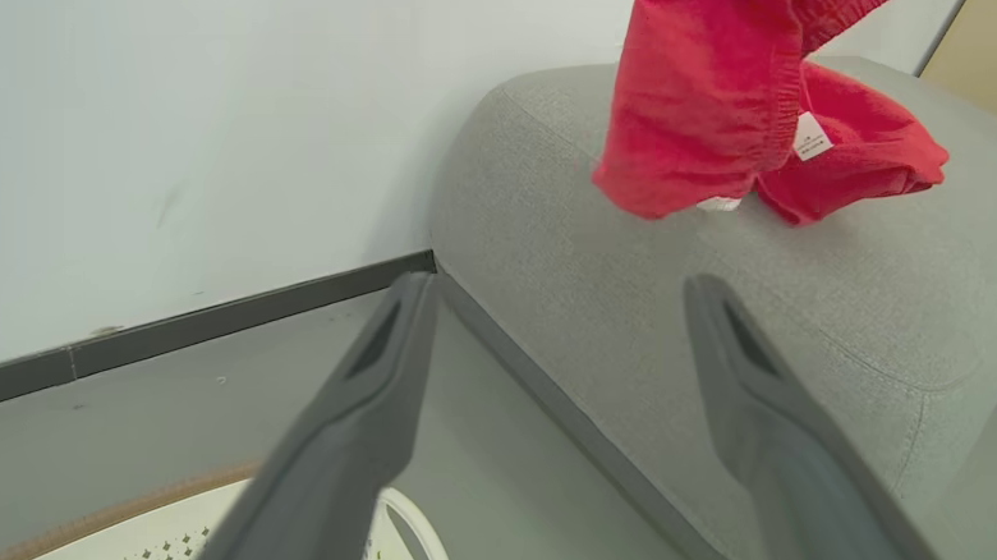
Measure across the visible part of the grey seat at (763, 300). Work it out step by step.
True size ≈ 53.4 cm
Opposite edges: (455, 143), (988, 414)
Size in pixels = sqrt((988 - 455)^2 + (414 - 143)^2) = 598 px
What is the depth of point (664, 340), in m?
0.513
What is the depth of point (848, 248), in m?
0.505
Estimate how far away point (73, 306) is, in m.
0.556
